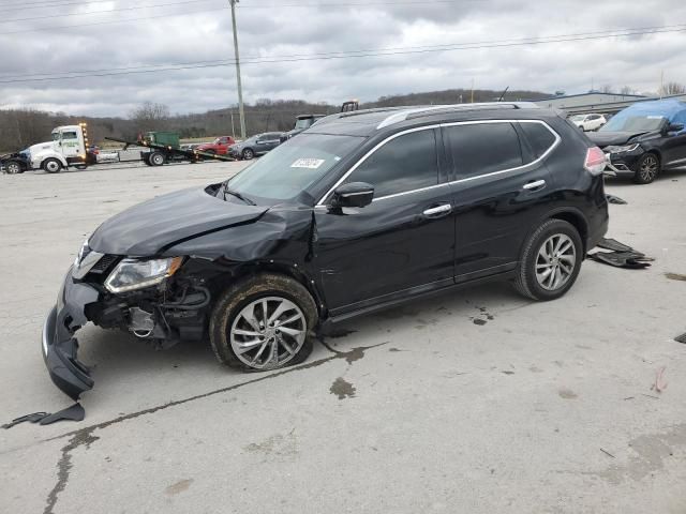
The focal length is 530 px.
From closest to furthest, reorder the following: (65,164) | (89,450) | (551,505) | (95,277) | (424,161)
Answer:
1. (551,505)
2. (89,450)
3. (95,277)
4. (424,161)
5. (65,164)

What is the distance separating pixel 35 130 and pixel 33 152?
44.4m

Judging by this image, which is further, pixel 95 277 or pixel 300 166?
pixel 300 166

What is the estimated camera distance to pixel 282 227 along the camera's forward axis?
12.1 ft

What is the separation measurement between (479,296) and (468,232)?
109 cm

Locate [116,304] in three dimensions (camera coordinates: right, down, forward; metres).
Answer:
(-1.49, 0.31, 3.47)

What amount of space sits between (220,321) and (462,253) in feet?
6.68

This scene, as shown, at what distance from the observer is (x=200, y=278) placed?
11.5 feet

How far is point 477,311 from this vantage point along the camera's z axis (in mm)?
4840

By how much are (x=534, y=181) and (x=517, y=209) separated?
0.33m

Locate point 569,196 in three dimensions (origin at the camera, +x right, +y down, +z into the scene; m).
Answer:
(2.07, -0.55, 4.82)

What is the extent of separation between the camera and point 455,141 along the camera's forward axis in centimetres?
440

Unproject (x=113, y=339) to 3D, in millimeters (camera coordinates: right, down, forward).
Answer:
(-1885, 681, 4340)

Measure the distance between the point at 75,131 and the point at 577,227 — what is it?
29.8 metres

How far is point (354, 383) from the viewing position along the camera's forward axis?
3.62 metres

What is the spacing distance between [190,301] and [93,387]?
92cm

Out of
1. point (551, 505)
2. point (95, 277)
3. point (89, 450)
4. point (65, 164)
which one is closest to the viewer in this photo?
point (551, 505)

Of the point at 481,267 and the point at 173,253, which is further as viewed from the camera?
the point at 481,267

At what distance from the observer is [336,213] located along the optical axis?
3.83 m

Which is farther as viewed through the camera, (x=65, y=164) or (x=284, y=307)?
(x=65, y=164)

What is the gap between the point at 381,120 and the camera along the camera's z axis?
4352mm

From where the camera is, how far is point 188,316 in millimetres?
3523

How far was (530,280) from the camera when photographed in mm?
4805
